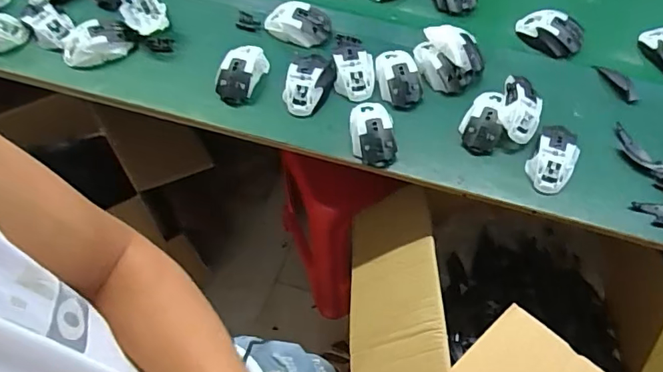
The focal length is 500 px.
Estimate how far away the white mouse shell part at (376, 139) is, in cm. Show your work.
Edges: (367, 102), (376, 168)
Real size ≈ 10.4 cm
Apparent size = sqrt((376 - 367)^2 + (168 - 102)^2) = 67 px
Depth = focal length * real size / apparent size = 500 * 10.4 / 67 = 77.6 cm
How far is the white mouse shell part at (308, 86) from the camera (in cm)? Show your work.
Edges: (308, 55), (308, 117)
Real size ≈ 10.1 cm
Apparent size = 117 - 55 = 62 px
Depth = focal length * real size / apparent size = 500 * 10.1 / 62 = 81.5 cm
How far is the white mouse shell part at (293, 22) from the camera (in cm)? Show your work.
Edges: (267, 15), (331, 36)
Real size ≈ 11.5 cm
Apparent size = sqrt((331 - 267)^2 + (36 - 15)^2) = 67 px
Depth = focal length * real size / apparent size = 500 * 11.5 / 67 = 85.8 cm
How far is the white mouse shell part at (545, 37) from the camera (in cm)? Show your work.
Edges: (517, 20), (580, 51)
Real size ≈ 12.2 cm
Apparent size = sqrt((580 - 517)^2 + (51 - 20)^2) = 70 px
Depth = focal length * real size / apparent size = 500 * 12.2 / 70 = 87.1 cm
